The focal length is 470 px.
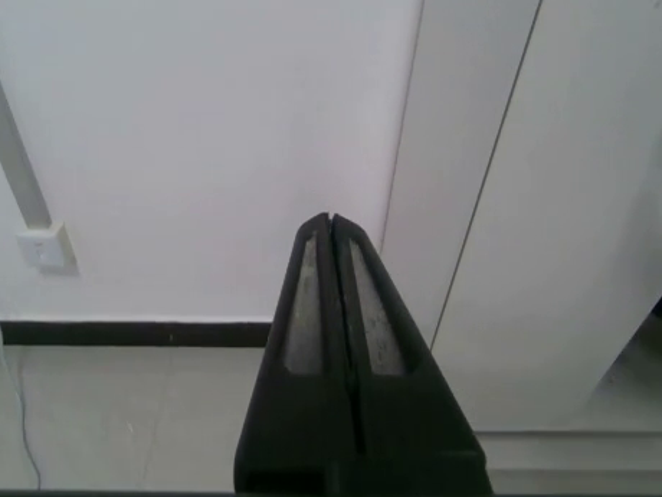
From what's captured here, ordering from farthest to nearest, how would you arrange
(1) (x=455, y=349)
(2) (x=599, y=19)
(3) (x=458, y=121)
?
(1) (x=455, y=349) > (3) (x=458, y=121) > (2) (x=599, y=19)

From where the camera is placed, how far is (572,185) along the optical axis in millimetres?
419

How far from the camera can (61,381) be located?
0.766m

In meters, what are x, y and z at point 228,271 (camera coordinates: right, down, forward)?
(-0.169, 0.038, 0.754)

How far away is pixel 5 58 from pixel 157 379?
1.747 feet

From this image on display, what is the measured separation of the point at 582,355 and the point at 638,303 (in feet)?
0.305

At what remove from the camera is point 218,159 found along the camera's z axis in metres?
0.640

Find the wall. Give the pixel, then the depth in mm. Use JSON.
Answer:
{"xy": [193, 131], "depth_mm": 613}

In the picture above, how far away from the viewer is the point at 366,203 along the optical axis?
27.79 inches

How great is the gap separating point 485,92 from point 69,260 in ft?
2.067

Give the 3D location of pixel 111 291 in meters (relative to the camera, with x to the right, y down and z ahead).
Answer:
(-0.367, 0.073, 0.754)

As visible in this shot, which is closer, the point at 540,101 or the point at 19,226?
the point at 540,101

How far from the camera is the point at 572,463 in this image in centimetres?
81.0

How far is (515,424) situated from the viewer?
68.4cm

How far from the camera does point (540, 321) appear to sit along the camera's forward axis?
0.536 metres

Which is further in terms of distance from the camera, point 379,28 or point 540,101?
point 379,28

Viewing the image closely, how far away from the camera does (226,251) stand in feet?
2.391

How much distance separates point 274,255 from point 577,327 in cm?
42.4
